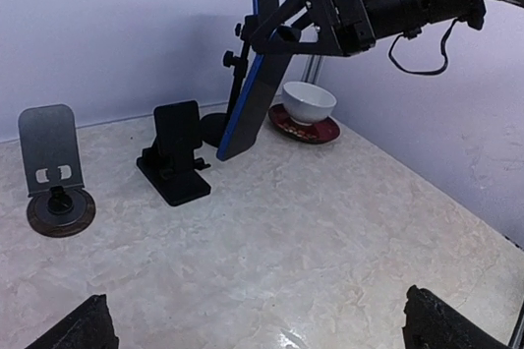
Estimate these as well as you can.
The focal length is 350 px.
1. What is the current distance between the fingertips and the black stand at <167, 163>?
That's about 391 millimeters.
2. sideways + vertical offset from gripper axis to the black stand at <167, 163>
Move the gripper 118 millimeters to the left and 142 millimeters down.
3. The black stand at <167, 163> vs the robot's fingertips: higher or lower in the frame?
The black stand at <167, 163> is higher in the frame.
